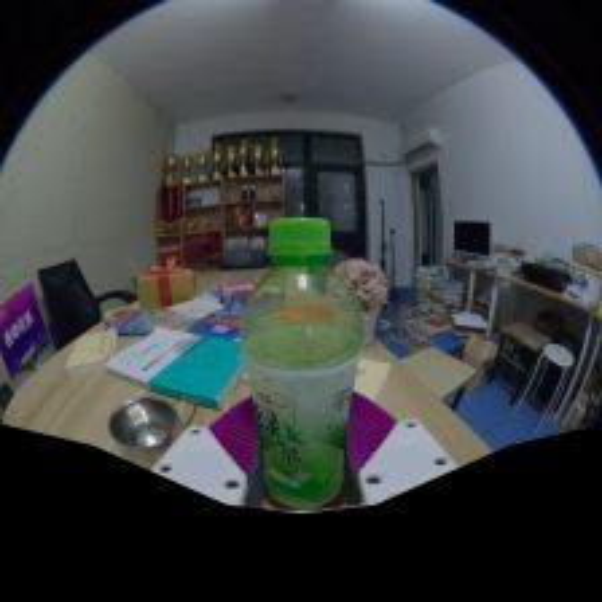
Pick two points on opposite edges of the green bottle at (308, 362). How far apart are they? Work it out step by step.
True size ≈ 4.7 cm
Edge pixels: (245, 362), (356, 362)
Size in pixels = 356 - 245 = 111 px
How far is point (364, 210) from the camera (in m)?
3.38
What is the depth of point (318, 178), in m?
3.19
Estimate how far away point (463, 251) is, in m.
2.18
